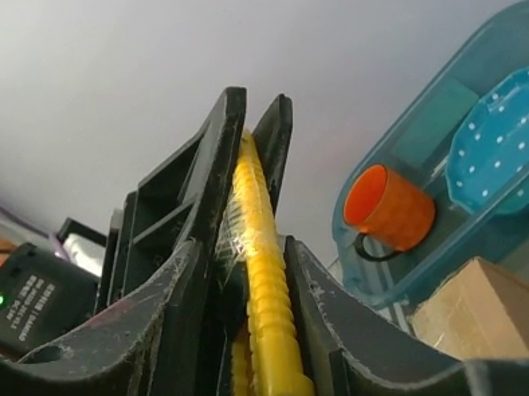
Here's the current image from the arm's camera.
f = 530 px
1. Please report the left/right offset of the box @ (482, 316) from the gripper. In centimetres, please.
Right: 13.0 cm
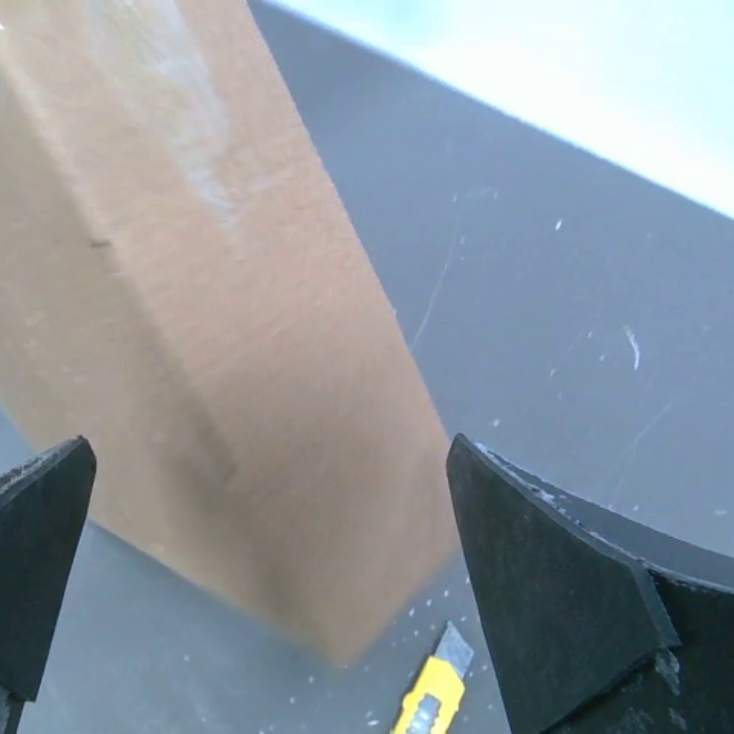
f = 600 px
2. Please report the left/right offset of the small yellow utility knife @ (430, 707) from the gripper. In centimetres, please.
Right: 7.8 cm
